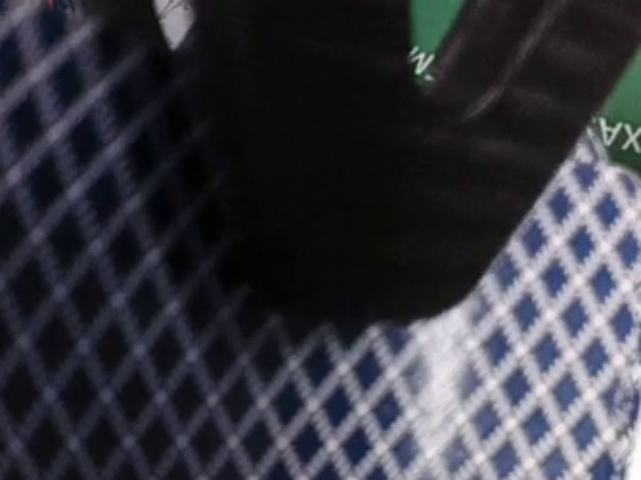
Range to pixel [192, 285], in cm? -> Estimated at 4.6 centimeters.
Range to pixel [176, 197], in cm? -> Estimated at 4.5 centimeters.
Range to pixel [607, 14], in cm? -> Estimated at 3.8 centimeters.
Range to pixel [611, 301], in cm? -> Estimated at 4.9 centimeters.
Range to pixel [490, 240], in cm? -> Estimated at 4.0 centimeters.
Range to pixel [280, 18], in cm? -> Estimated at 2.9 centimeters.
